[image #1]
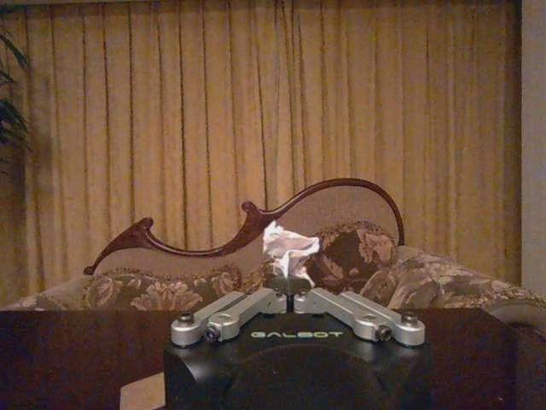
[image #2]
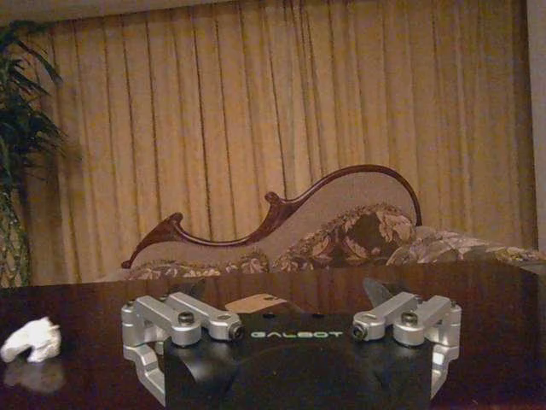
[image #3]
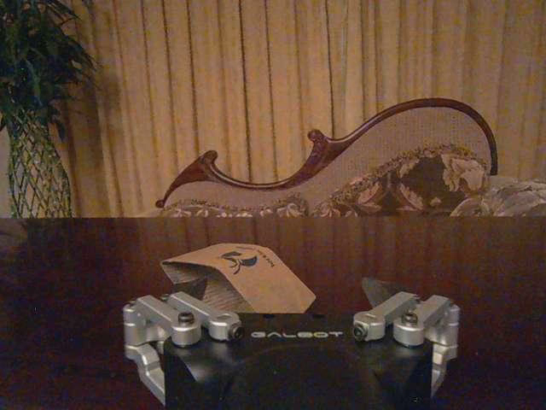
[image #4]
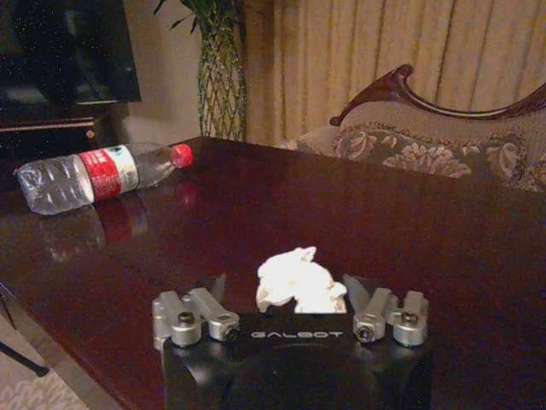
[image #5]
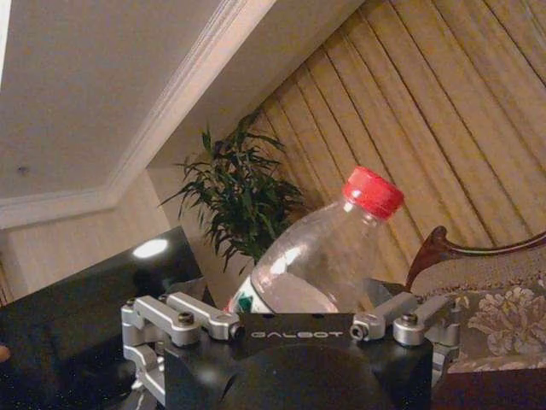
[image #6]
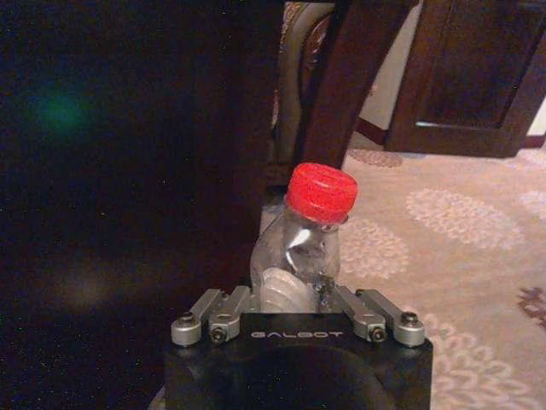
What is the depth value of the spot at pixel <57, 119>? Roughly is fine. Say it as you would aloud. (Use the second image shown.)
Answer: Two hundred forty-five centimetres
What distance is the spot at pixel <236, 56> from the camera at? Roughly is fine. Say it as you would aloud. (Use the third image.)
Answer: Two hundred fourteen centimetres
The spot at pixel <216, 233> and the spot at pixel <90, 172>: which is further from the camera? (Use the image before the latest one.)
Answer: The spot at pixel <90, 172>
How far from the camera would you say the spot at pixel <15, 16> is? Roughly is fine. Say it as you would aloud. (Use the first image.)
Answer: Two hundred twenty-seven centimetres
